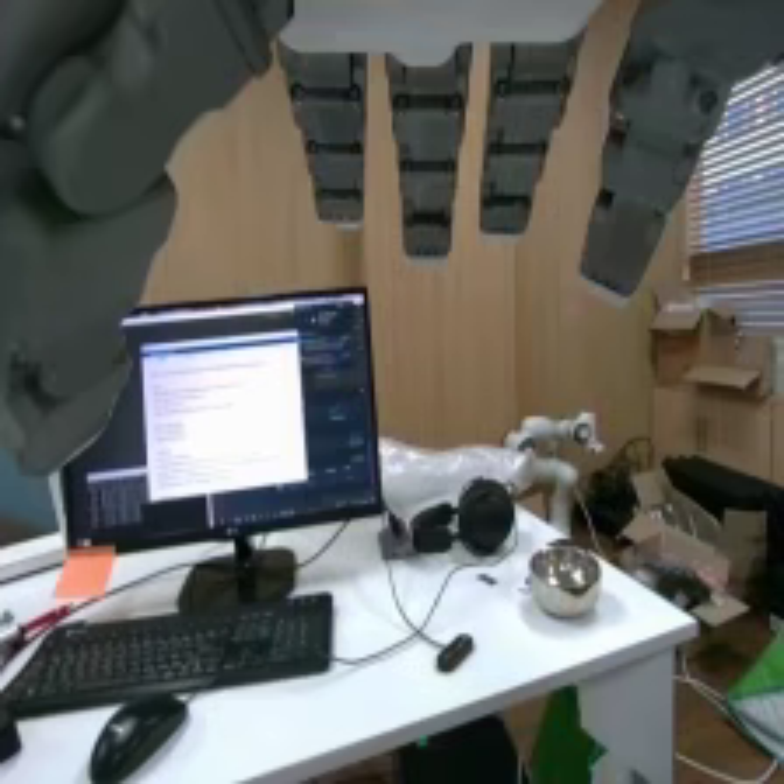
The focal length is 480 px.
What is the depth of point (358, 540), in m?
1.026
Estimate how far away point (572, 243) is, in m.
3.076
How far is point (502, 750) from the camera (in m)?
0.872
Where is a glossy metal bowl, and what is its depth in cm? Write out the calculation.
Position in the image: (565, 579)
Opposite edges: (530, 579), (600, 579)
Size in pixels = 600 - 530 = 70 px
Real size ≈ 10.9 cm
Depth = focal length * real size / size in pixels = 480 * 10.9 / 70 = 74.7 cm
